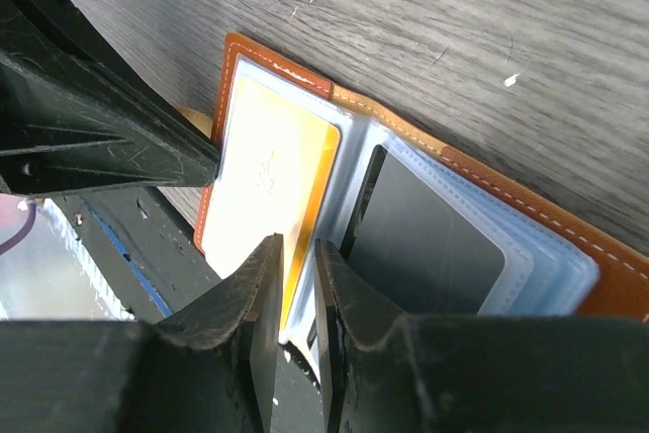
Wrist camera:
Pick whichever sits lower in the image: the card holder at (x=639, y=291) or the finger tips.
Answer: The card holder at (x=639, y=291)
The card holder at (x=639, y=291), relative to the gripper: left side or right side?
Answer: Right
